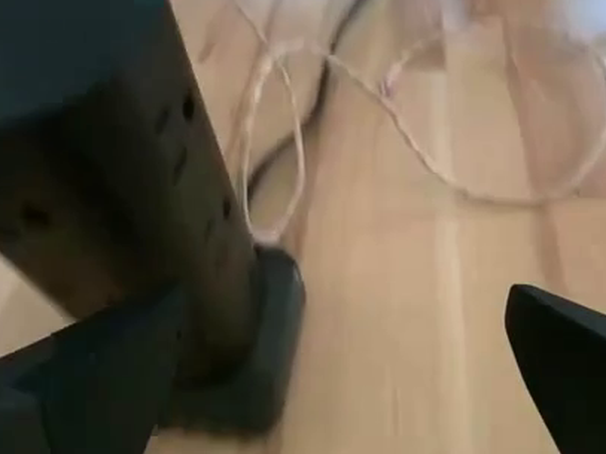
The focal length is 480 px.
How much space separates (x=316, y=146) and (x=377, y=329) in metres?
0.128

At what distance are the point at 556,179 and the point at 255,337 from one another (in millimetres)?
183

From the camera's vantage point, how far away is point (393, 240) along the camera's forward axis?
24.7 cm

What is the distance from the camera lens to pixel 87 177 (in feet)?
0.314

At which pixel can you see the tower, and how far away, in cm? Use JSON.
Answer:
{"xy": [93, 171], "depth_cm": 9.5}

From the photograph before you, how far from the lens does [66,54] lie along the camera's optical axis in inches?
3.59

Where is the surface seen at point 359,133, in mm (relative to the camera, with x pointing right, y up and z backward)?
(35, 59, -302)

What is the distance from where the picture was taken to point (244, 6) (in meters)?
0.431

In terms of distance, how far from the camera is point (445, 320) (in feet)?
0.708

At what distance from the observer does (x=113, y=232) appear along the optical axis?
10.9cm

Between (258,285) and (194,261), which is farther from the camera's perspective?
(258,285)

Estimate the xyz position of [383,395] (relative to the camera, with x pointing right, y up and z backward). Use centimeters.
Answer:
(3.3, -6.9, -19.9)

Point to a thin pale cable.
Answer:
[432,164]

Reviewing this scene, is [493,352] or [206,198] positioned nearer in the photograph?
[206,198]

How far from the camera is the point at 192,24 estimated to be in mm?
422

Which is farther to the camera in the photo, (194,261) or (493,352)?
(493,352)

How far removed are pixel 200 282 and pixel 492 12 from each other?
13.49 inches

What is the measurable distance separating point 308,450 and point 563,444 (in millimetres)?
121

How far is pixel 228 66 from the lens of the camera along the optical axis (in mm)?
372
